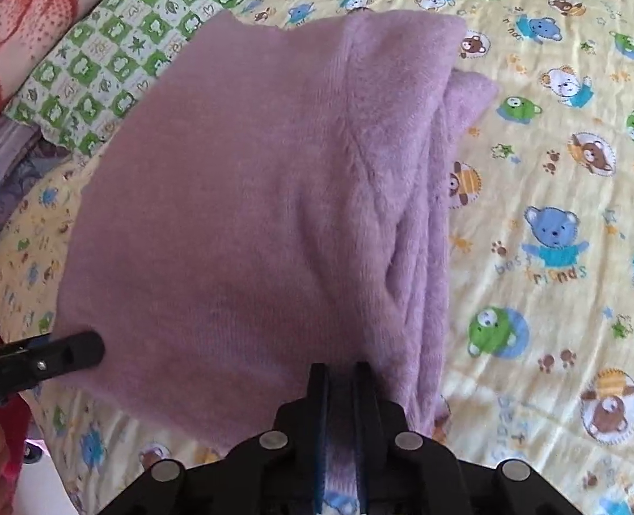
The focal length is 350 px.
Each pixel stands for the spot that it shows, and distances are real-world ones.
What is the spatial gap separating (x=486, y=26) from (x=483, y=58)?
36 mm

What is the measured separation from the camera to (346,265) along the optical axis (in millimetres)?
113

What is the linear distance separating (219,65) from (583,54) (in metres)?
0.237

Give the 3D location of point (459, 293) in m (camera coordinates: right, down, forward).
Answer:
(0.061, 0.015, 0.141)

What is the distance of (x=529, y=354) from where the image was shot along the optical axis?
11.8 cm

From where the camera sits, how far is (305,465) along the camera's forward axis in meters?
0.067

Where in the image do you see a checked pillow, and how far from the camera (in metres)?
[114, 45], 0.348 metres

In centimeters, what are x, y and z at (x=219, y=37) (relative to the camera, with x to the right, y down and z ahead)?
(-7.6, -16.9, 22.1)

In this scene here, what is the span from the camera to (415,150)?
5.07 inches

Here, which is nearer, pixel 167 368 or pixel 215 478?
pixel 215 478

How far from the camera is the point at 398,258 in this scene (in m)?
0.117

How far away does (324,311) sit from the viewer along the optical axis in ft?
0.376

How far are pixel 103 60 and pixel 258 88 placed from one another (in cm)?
35.7

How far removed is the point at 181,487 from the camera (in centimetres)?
5.9

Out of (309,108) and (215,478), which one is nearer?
(215,478)

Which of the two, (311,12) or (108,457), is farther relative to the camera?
(311,12)

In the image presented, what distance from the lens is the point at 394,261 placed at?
4.60 inches

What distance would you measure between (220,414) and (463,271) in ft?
0.383
